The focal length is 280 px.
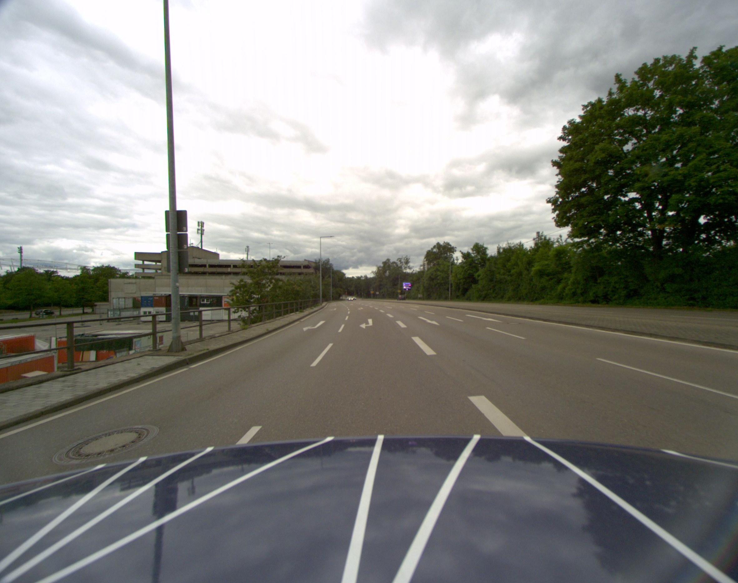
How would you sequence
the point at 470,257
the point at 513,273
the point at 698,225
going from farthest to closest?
the point at 470,257 > the point at 513,273 > the point at 698,225

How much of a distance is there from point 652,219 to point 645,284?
4644mm

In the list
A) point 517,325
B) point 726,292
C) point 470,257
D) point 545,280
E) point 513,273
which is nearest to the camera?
point 517,325

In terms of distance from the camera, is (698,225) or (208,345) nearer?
(208,345)

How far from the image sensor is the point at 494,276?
3878 centimetres

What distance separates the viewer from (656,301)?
18915mm

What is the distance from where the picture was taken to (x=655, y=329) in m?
10.2

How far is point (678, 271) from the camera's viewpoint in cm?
1677

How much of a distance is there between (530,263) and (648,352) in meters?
27.7

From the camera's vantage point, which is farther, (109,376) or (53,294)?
(53,294)

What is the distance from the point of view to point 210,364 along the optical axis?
7.94m

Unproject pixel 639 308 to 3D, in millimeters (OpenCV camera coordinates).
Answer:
(19571, 1203, 19632)

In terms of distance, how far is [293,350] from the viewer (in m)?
9.50

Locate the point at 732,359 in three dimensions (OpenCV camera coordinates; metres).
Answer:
(8.53, 1.60, 6.26)

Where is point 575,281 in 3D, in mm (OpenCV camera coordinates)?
(18499, -869, 24603)

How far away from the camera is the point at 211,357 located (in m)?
8.40

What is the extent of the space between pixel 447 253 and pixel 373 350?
57836 millimetres

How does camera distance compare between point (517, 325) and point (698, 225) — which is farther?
point (698, 225)

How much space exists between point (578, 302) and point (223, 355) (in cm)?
2815

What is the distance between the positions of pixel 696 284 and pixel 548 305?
11214 millimetres

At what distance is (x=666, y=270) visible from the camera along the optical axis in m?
18.0

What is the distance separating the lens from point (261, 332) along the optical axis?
1339 centimetres

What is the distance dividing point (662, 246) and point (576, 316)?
31.1 ft
